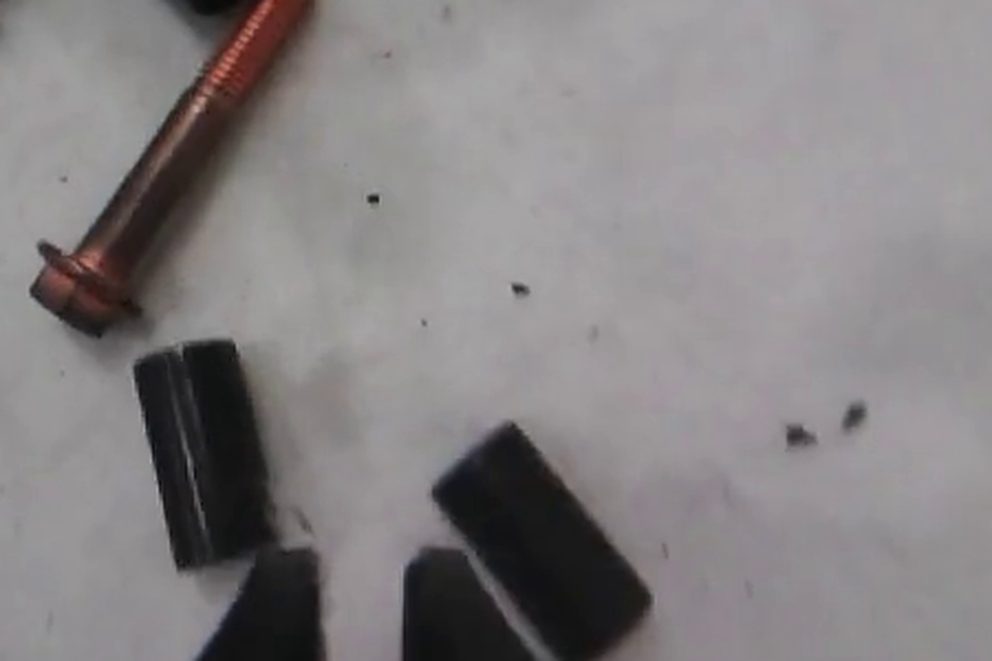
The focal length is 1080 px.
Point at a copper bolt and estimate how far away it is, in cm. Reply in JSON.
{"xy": [82, 287], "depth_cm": 17.4}
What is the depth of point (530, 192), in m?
0.181
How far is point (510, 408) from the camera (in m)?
0.180
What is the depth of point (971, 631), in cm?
17.2
